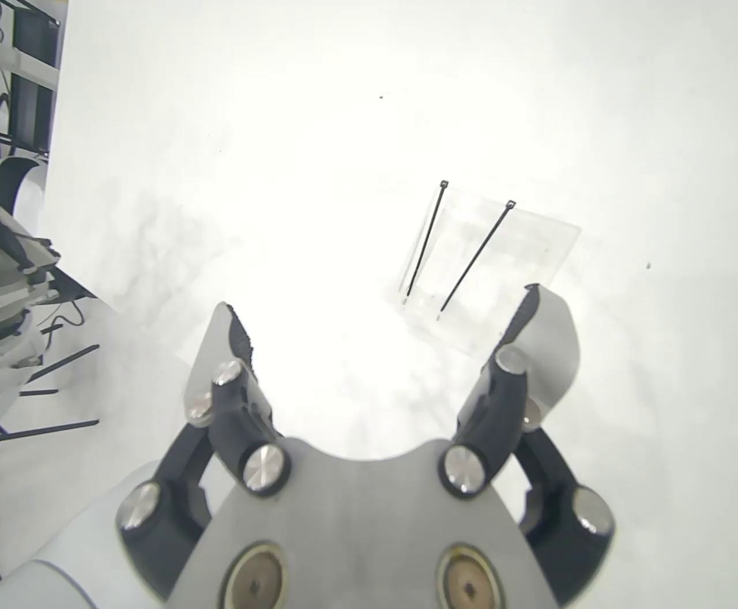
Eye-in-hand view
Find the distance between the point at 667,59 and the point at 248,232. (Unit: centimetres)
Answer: 36.4
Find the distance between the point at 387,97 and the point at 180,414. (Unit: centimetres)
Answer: 201.6
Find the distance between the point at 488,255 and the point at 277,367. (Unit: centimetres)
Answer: 24.2
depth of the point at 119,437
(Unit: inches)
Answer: 70.1
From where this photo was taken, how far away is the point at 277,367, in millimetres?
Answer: 288
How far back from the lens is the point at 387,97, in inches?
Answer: 9.1
